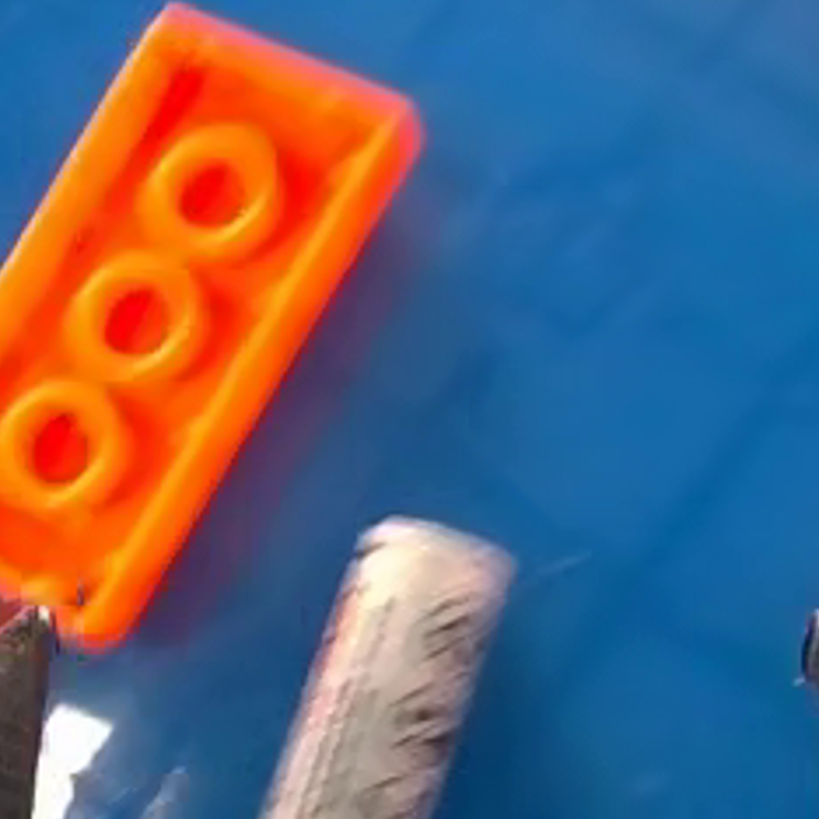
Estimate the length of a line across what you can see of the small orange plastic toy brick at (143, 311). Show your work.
Real span ≈ 3.2 cm
Opposite edges: (23, 239), (272, 389)
Apparent span = sqrt((272 - 23)^2 + (389 - 239)^2) = 291 px
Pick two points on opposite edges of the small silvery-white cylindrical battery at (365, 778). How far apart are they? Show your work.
Real span ≈ 1.5 cm
Opposite edges: (286, 751), (431, 802)
Apparent span = sqrt((431 - 286)^2 + (802 - 751)^2) = 154 px
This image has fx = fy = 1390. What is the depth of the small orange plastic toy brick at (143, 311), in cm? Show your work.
Depth = focal length * real span / apparent span = 1390 * 3.2 / 291 = 15.3 cm
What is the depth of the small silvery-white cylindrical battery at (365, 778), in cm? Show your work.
Depth = focal length * real span / apparent span = 1390 * 1.5 / 154 = 13.5 cm
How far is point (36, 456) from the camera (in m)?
0.149
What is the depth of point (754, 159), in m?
0.145
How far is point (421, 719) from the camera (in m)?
0.134
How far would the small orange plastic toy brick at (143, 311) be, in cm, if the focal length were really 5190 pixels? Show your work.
Depth = focal length * real span / apparent span = 5190 * 3.2 / 291 = 57.1 cm
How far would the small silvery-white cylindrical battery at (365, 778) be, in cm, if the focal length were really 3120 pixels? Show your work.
Depth = focal length * real span / apparent span = 3120 * 1.5 / 154 = 30.4 cm
